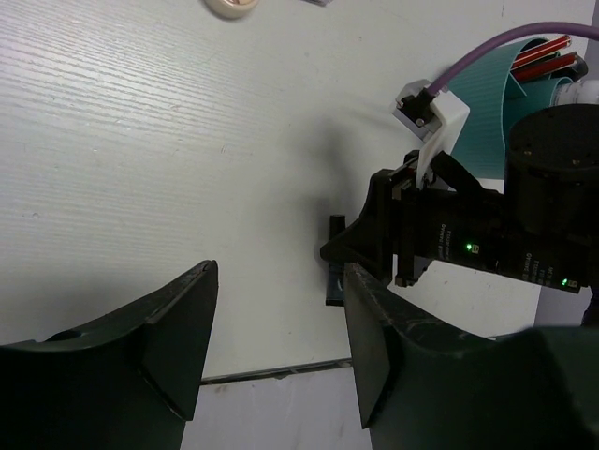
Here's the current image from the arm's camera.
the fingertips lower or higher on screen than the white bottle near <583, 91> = lower
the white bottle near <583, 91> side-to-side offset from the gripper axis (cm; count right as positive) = 27.7
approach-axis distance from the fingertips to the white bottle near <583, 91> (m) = 0.236
